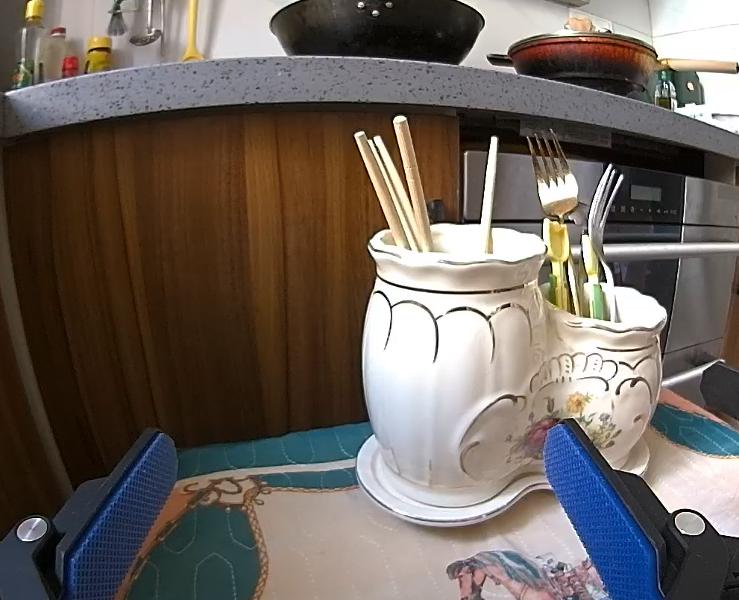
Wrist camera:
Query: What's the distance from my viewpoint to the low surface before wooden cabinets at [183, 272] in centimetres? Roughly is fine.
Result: Roughly 41 cm from the viewpoint.
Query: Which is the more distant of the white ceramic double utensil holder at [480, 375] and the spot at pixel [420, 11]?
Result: The more distant is the spot at pixel [420, 11].
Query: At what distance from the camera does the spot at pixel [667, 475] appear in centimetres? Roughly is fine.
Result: Somewhere near 25 cm.
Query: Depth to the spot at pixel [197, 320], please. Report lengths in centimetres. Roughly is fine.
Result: I'd estimate 43 cm.
